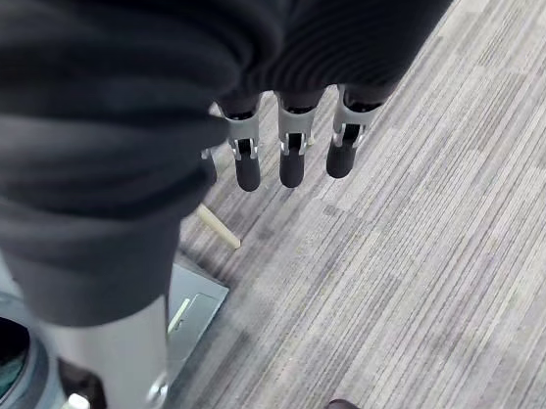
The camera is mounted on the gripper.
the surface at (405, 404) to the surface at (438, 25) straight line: 91 cm
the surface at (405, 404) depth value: 51 cm
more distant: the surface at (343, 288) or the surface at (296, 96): the surface at (343, 288)
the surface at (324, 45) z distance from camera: 8 cm
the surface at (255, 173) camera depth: 19 cm
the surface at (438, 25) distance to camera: 90 cm
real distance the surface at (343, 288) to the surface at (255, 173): 50 cm
